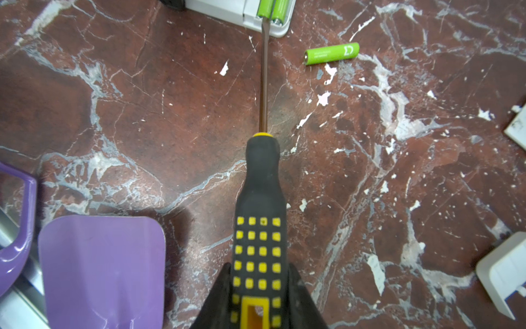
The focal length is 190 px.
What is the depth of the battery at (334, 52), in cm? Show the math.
True size ≈ 4.5 cm
Endpoints: (304, 57), (359, 49)
Size in pixels = √((359 − 304)² + (57 − 49)²) = 56 px
Distance from the camera = focal length × true size ÷ size in pixels = 190 × 4.5 ÷ 56 = 15.3 cm
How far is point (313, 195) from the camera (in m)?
0.144
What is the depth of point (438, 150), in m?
0.154
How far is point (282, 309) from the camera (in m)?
0.064
